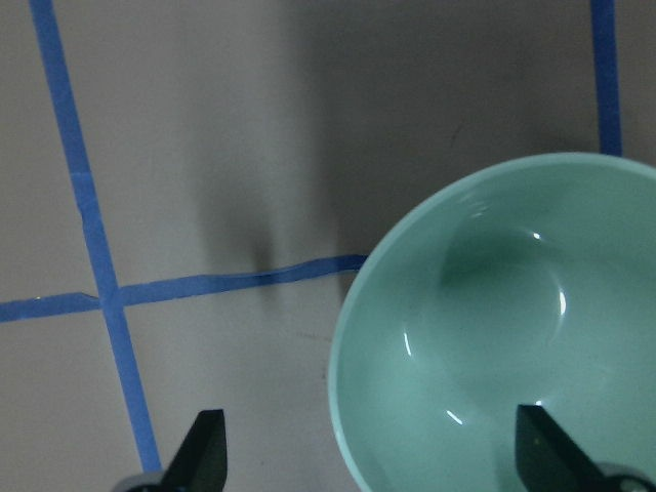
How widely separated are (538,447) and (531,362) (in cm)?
9.9

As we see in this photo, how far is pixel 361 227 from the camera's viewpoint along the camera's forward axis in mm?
219

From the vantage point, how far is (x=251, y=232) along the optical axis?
220 mm

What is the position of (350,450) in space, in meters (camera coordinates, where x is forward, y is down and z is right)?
(0.159, 0.068, 0.006)

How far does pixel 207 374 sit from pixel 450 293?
124 mm

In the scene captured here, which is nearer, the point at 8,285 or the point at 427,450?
the point at 427,450

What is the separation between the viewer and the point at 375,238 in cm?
22.0

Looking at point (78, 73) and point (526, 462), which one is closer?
point (526, 462)

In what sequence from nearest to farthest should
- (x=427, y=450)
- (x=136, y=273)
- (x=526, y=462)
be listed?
(x=526, y=462) → (x=427, y=450) → (x=136, y=273)

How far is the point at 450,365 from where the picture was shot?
0.219 meters

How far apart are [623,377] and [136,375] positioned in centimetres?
22.3

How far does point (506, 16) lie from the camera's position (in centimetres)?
20.2

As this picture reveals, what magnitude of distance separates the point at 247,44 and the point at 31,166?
11.2 centimetres

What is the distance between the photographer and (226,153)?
213mm

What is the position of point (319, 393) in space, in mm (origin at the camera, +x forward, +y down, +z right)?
(236, 72, -6)

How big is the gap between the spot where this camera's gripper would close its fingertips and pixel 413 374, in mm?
58

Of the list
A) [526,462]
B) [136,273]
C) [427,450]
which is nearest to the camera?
[526,462]

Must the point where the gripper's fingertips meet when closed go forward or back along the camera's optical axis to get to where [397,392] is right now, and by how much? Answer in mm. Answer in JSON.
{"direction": "forward", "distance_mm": 44}

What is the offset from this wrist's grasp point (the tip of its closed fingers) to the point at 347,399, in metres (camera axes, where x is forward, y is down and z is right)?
(0.008, -0.004, -0.006)

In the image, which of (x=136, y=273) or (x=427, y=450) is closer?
(x=427, y=450)

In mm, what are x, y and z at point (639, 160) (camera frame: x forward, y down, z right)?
(213, -39, 139)

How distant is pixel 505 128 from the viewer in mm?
210

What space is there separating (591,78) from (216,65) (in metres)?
0.163

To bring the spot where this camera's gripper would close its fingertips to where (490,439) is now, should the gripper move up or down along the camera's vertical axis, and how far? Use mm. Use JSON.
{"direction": "down", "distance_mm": 27}

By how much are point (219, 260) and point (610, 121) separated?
7.35 inches

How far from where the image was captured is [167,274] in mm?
224

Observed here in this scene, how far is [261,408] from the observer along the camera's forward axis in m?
0.238
